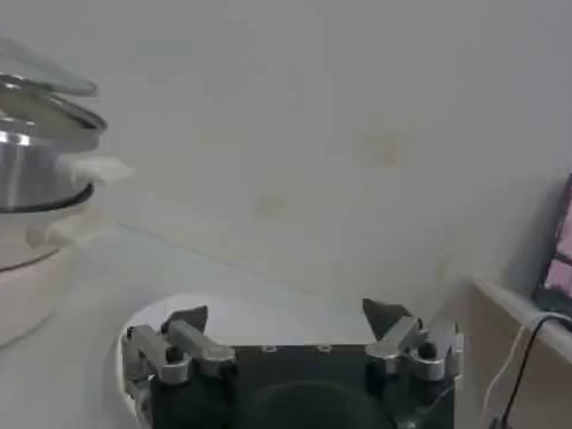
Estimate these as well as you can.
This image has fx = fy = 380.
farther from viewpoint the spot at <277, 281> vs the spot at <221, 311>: The spot at <277, 281>.
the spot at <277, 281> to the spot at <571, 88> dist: 65 cm.
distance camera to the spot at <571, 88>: 71 cm.
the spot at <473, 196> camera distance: 74 cm.
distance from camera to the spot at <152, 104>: 69 cm.
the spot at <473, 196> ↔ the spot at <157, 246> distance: 61 cm.
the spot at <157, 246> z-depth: 69 cm.
